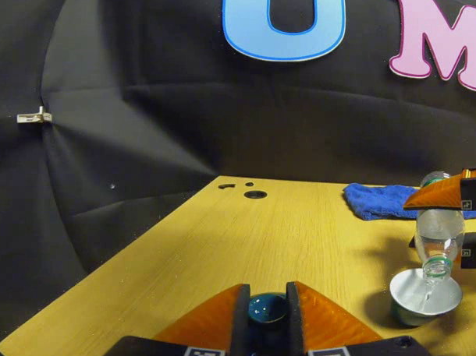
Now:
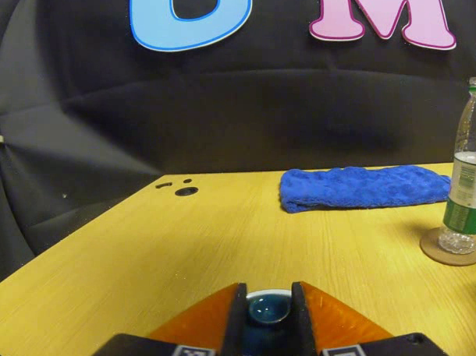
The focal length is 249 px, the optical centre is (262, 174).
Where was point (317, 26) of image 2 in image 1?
[396, 62]
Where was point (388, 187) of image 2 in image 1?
hidden
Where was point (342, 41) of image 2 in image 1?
[412, 78]
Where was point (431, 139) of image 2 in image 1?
[462, 167]
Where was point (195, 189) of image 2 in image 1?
[263, 193]
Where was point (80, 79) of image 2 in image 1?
[150, 69]
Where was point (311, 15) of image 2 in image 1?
[392, 51]
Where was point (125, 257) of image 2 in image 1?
[233, 256]
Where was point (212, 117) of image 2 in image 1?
[289, 127]
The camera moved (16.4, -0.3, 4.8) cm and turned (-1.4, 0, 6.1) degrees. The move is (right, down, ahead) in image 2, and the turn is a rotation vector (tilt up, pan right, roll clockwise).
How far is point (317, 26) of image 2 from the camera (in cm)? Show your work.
In image 1: (396, 62)
Lens distortion: too large to triangulate
Depth: about 40.6 cm
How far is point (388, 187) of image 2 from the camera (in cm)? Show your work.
In image 1: hidden, so can't triangulate
Depth: about 40.5 cm
